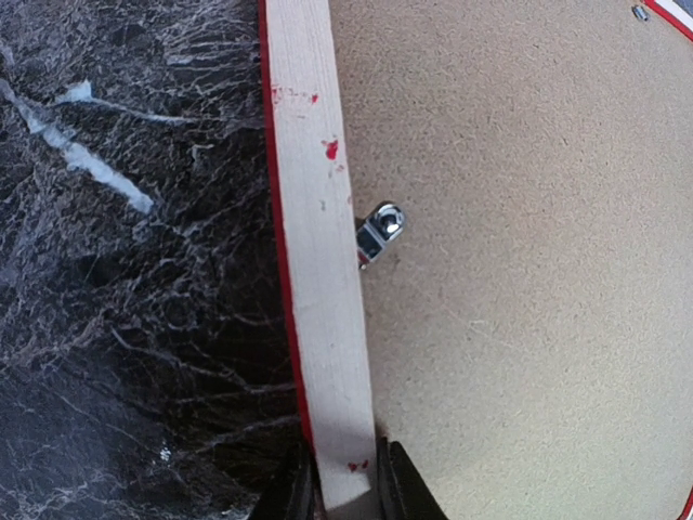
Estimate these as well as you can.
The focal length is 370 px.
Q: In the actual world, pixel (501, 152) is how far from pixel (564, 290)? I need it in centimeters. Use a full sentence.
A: The estimated distance from pixel (564, 290) to pixel (501, 152) is 5.1 centimeters.
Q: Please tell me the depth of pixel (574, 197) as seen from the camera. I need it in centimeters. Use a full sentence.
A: The depth of pixel (574, 197) is 10.8 centimeters.
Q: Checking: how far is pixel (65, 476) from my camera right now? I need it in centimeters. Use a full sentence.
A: The z-distance from the camera to pixel (65, 476) is 8.1 centimeters.
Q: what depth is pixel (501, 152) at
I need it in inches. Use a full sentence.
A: The depth of pixel (501, 152) is 4.0 inches.
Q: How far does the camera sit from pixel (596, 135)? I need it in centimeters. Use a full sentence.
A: The estimated depth of pixel (596, 135) from the camera is 10.9 centimeters.
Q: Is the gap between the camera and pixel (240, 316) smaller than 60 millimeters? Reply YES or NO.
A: NO
